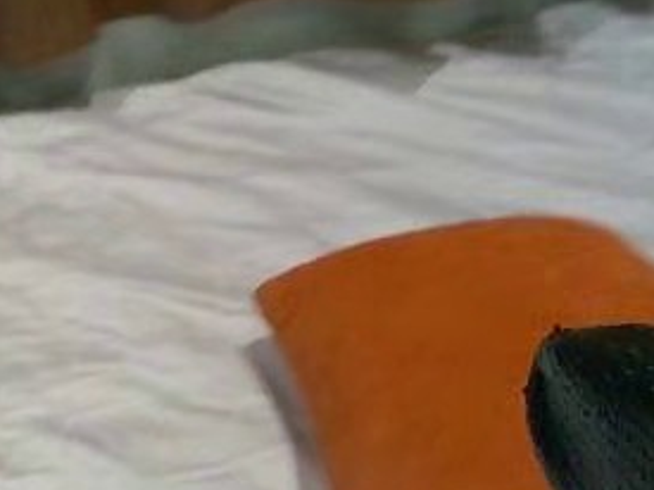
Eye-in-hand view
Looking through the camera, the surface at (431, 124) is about 0.918 m away.
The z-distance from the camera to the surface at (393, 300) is 0.526 m.
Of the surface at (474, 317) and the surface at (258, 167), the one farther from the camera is the surface at (258, 167).
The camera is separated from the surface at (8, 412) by 0.591 m.
